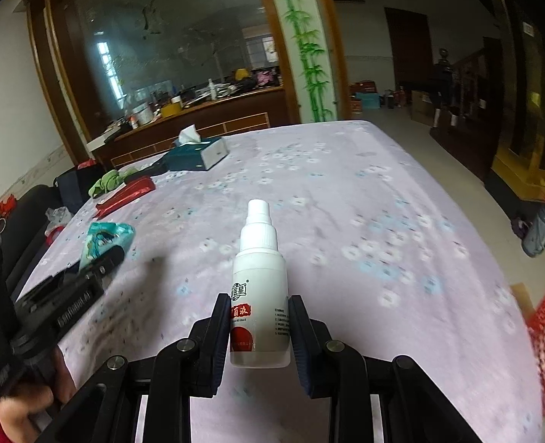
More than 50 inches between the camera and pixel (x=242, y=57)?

No.

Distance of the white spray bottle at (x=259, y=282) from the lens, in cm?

11.2 centimeters.

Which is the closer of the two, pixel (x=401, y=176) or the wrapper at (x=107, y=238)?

The wrapper at (x=107, y=238).

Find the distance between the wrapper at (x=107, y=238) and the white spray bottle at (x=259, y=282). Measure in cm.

18.1 centimeters.

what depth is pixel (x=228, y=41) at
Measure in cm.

90.1 centimeters.

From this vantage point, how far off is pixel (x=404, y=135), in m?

2.449 meters.

